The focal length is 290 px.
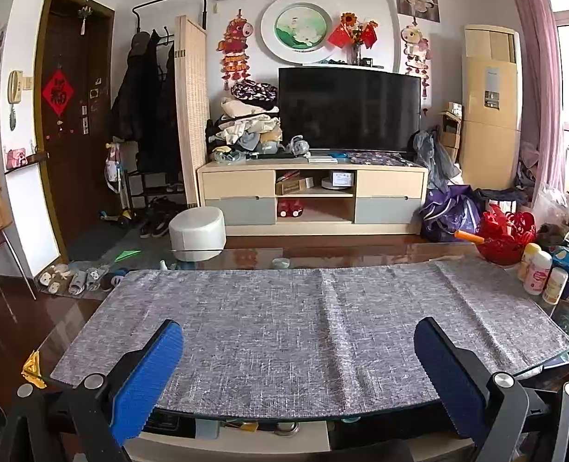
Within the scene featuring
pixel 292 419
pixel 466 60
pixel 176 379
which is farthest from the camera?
pixel 466 60

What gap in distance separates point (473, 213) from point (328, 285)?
5.072 feet

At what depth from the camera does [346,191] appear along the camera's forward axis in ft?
5.850

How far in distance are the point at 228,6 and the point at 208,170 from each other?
1.414 meters

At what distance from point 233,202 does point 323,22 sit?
1577mm

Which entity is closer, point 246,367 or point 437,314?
point 246,367

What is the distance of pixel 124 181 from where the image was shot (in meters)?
2.041

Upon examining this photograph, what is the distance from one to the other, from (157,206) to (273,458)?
6.825 ft

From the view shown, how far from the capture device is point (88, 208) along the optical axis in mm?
2059

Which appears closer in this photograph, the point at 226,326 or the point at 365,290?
the point at 226,326

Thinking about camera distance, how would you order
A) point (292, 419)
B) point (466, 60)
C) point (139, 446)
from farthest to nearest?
point (466, 60)
point (139, 446)
point (292, 419)

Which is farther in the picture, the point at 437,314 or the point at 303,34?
the point at 303,34

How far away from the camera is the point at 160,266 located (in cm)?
72.5

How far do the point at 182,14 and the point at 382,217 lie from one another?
2.242m

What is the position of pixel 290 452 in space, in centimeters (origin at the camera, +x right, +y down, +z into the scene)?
(0.4, 38.9, 39.0)

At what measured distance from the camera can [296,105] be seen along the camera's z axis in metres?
1.906

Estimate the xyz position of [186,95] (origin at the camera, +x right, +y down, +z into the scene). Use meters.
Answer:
(-0.584, -0.802, 1.481)

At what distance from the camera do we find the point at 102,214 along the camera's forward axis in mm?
2212

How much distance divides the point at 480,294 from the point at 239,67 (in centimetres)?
214.7

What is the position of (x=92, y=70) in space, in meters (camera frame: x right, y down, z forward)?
(-1.717, -1.428, 1.792)

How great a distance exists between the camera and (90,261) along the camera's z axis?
5.042ft

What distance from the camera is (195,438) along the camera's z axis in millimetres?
400

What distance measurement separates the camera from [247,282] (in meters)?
0.636
